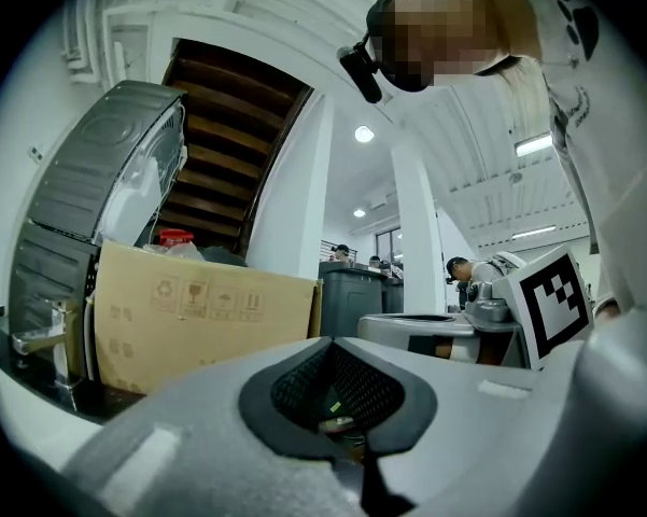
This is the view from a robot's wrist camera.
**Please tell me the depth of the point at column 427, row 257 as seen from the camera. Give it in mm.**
I'd say 993 mm.

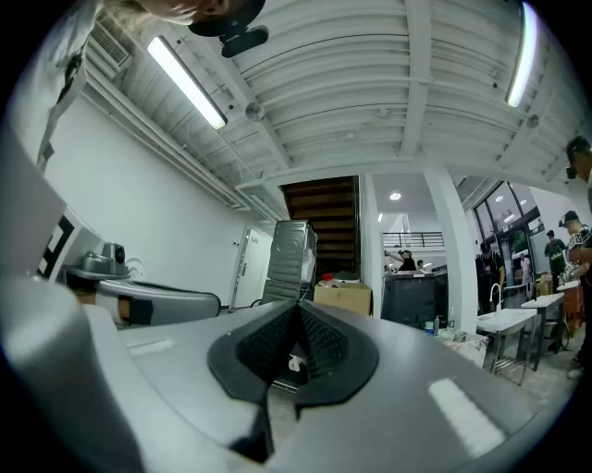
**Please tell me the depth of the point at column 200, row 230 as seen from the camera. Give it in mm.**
I'd say 2307 mm.

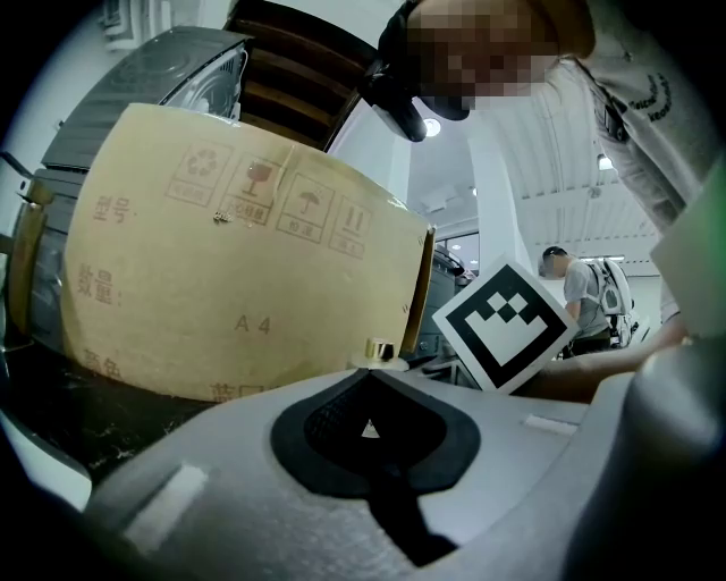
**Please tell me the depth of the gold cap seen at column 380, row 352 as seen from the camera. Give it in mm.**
I'd say 171 mm.

